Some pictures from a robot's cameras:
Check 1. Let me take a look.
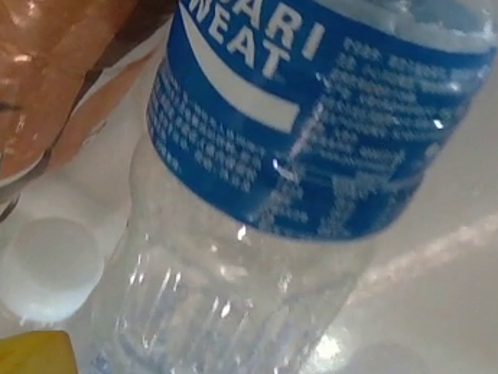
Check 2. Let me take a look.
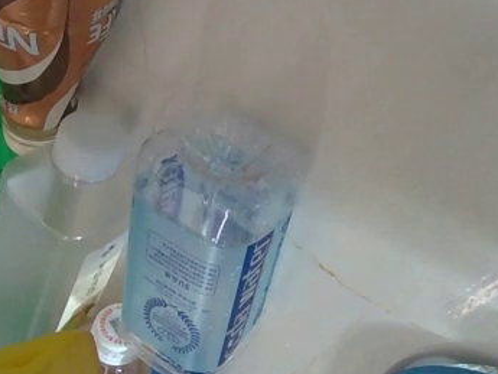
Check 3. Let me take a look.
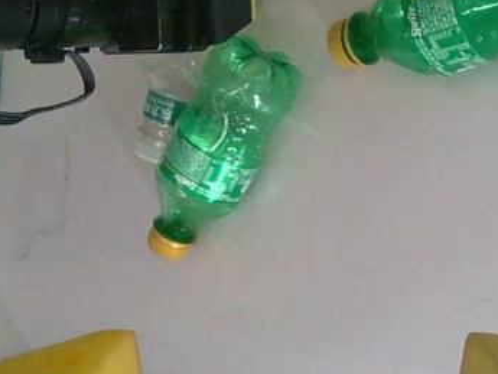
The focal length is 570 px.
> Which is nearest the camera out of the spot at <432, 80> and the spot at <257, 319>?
spot at <432, 80>
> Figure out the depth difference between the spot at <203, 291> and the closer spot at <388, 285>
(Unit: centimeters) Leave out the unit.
8.6
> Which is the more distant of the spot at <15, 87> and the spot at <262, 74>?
spot at <15, 87>
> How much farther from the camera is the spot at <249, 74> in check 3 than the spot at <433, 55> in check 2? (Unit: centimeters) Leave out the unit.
14.7
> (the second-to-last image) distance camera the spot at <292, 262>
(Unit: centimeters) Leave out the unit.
26.9
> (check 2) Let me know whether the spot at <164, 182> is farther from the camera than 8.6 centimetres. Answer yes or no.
yes
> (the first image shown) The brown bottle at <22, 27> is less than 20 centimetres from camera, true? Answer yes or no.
yes
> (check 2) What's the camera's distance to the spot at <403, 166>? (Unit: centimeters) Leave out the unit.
21.4
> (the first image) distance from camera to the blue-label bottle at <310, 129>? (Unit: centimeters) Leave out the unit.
9.5
